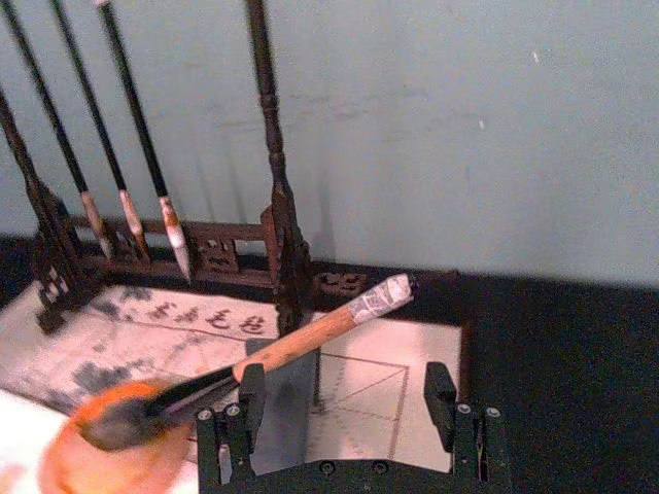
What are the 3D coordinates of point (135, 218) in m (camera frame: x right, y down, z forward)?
(-0.166, -0.025, 0.350)

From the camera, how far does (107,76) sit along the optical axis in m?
0.445

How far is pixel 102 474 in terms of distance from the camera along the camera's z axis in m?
0.253

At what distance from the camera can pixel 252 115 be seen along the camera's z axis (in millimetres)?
418

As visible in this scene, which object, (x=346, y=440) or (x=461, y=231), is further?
(x=461, y=231)

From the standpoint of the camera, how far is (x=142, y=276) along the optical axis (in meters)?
0.481

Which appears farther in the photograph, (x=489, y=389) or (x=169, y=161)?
(x=169, y=161)

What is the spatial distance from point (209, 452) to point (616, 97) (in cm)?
37.5

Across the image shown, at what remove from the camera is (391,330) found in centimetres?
36.2

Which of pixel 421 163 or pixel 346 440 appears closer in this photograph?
pixel 346 440

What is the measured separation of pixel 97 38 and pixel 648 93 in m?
0.514

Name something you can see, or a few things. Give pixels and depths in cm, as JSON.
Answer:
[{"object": "brush", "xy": [298, 339], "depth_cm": 21.8}]

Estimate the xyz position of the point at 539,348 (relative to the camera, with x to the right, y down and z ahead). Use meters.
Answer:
(0.174, 0.083, 0.332)

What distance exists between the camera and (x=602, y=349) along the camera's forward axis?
1.068 ft

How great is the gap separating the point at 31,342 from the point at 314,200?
320mm

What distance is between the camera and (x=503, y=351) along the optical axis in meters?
0.332

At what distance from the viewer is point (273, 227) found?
0.319 meters

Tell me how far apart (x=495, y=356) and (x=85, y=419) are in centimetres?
31.6
